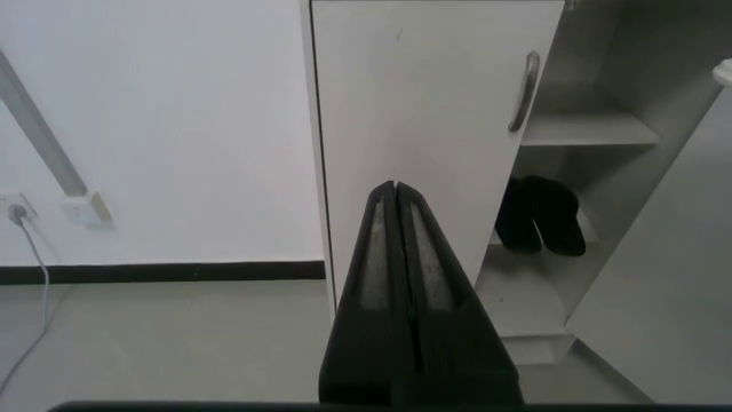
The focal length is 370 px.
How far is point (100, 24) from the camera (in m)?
0.69
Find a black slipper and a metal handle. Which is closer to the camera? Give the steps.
Black slipper: pixel (555, 204), depth ≈ 81.4 cm
Metal handle: pixel (532, 57), depth ≈ 43.6 cm
Compare the depths: 43.6 < 81.4
Closer to the camera: metal handle
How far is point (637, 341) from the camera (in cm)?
72.9
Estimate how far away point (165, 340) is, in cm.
102.3
